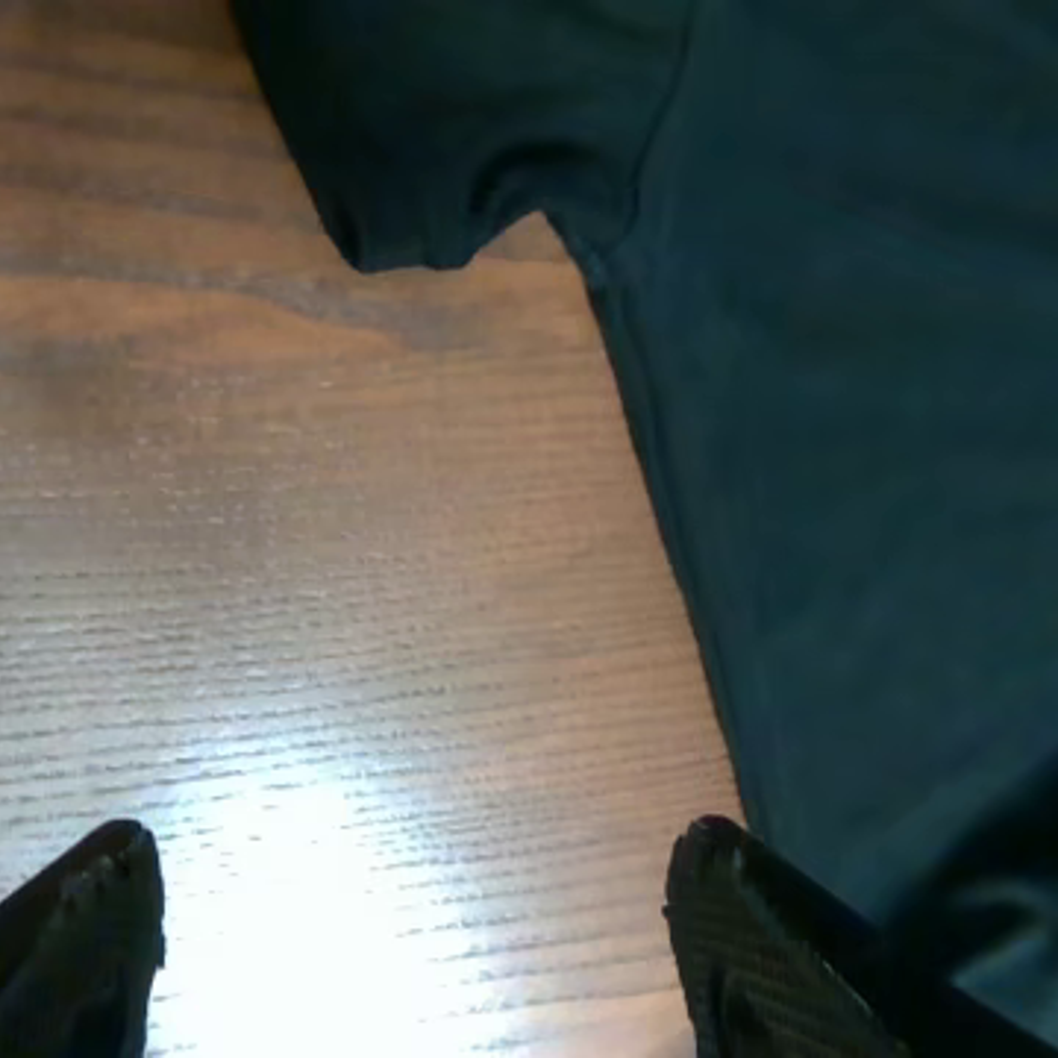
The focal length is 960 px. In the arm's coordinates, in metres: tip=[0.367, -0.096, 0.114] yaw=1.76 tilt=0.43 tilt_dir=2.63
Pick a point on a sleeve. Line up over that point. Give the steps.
Sleeve: at (465, 107)
Spot straight below the gripper: (257, 609)
Offset right in the image: about 0.045 m
Offset up in the image: about 0.109 m
Image right, in the arm's axes = (cos(yaw), sin(yaw)) = (cos(1.76), sin(1.76)) = (-0.188, 0.982)
Image up, in the arm's axes = (-sin(yaw), cos(yaw)) = (-0.982, -0.188)
Move = offset right * image right + offset up * image up = 0.045 * (-0.188, 0.982) + 0.109 * (-0.982, -0.188) = (-0.115, 0.024) m
New position = tip + move = (0.367, -0.096) + (-0.115, 0.024) = (0.252, -0.072) m
Length of the move = sqrt((-0.115)^2 + 0.024^2) = 0.117 m
Lined up before the move (within 0.02 m)? 0.117 >= 0.02, so no
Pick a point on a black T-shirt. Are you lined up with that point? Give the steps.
Black T-shirt: at (956, 221)
Spot straight below the gripper: (257, 609)
Offset right in the image: about 0.179 m
Offset up in the image: about 0.094 m
Image right, in the arm's axes = (cos(yaw), sin(yaw)) = (cos(1.76), sin(1.76)) = (-0.188, 0.982)
Image up, in the arm's axes = (-sin(yaw), cos(yaw)) = (-0.982, -0.188)
Move = offset right * image right + offset up * image up = 0.179 * (-0.188, 0.982) + 0.094 * (-0.982, -0.188) = (-0.126, 0.158) m
New position = tip + move = (0.367, -0.096) + (-0.126, 0.158) = (0.241, 0.062) m
Length of the move = sqrt((-0.126)^2 + 0.158^2) = 0.202 m
Lined up (within 0.02 m)? 0.202 >= 0.02, so no
